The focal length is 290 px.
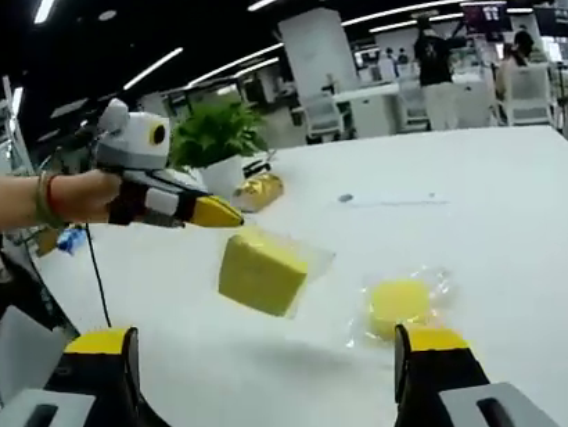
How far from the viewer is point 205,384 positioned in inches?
12.34

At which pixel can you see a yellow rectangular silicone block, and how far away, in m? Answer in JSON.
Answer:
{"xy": [263, 272], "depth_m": 0.277}

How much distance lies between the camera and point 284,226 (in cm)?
66.4

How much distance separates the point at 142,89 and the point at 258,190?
5.574 metres

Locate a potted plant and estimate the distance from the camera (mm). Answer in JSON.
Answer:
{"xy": [215, 131], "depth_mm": 873}

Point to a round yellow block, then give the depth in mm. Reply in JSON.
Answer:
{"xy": [399, 301], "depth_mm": 312}

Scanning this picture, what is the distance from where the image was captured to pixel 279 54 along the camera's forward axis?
5.018m

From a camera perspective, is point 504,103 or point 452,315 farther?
point 504,103

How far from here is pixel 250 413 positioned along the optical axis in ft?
0.870

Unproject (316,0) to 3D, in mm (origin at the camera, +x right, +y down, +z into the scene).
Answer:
(681, -3969, 4417)

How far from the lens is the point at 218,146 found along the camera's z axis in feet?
2.899

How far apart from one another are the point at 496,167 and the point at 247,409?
752 mm

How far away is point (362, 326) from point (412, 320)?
7.7 cm

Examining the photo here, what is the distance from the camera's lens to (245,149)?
0.925m

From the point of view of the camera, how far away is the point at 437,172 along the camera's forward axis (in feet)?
2.240

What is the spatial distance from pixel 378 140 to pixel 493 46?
2710 mm

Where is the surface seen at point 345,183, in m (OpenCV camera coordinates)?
(0.171, -0.081, 0.794)

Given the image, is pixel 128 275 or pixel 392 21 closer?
pixel 128 275

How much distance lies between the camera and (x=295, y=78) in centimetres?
515.2

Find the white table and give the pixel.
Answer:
(540, 234)

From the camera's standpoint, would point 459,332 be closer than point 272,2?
Yes
